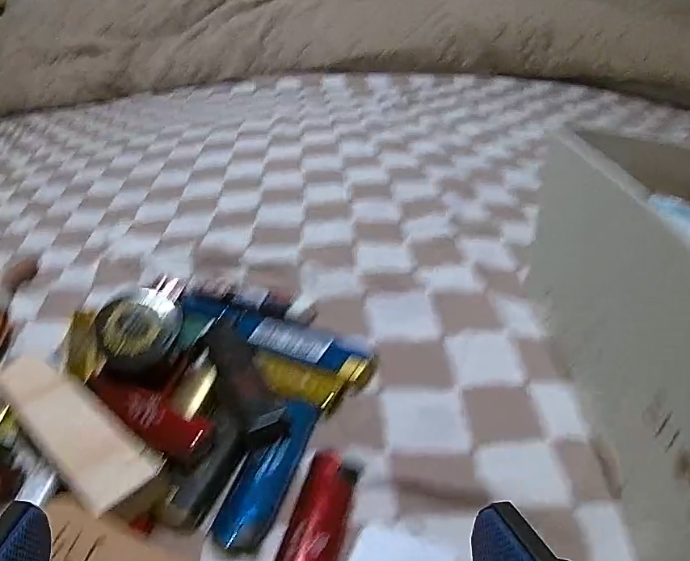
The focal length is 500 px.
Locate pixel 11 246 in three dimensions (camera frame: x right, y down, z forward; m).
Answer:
(-0.316, -0.045, 0.404)

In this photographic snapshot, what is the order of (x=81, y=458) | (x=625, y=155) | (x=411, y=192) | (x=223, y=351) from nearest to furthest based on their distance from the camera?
(x=81, y=458) → (x=223, y=351) → (x=625, y=155) → (x=411, y=192)

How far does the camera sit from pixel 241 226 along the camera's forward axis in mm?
392

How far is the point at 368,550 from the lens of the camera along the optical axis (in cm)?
16.2

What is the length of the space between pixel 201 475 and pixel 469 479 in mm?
113

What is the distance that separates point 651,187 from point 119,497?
343mm

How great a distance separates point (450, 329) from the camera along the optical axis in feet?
0.903

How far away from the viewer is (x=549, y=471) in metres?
0.196

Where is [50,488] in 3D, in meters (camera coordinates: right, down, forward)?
(-0.130, 0.090, 0.179)

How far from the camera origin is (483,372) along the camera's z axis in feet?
0.815

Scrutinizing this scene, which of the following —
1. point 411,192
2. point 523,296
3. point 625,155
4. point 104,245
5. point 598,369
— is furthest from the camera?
point 411,192

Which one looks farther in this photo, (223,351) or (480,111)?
(480,111)

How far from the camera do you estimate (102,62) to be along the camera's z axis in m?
0.820

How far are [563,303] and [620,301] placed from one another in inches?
2.34

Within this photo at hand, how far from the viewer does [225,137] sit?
23.13 inches

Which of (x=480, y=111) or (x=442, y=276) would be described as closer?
(x=442, y=276)

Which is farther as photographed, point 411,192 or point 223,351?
point 411,192

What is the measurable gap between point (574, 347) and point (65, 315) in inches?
12.55

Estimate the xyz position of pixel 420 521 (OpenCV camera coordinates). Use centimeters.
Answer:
(3.2, 9.2, 17.7)

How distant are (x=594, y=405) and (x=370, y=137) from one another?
0.427 metres

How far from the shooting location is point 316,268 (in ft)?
1.074

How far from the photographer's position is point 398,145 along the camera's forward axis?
0.544 m

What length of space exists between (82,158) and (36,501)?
535 mm
